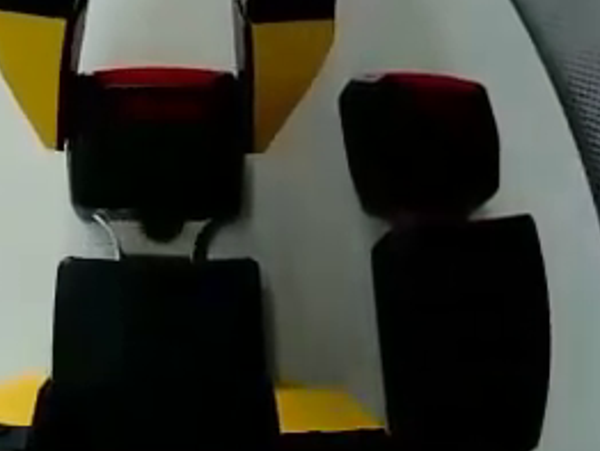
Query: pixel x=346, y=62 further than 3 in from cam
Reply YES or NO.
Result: YES
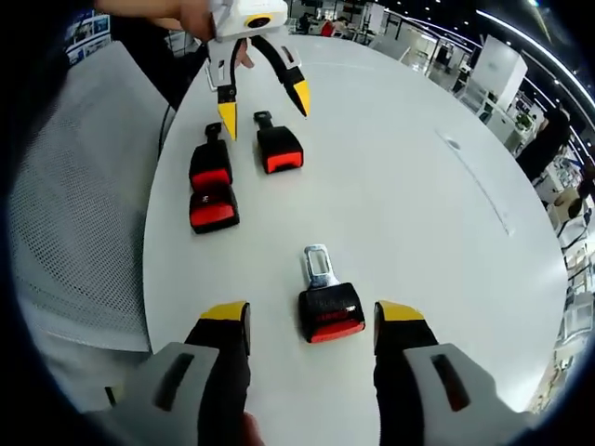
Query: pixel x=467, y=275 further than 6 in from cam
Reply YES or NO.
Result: YES
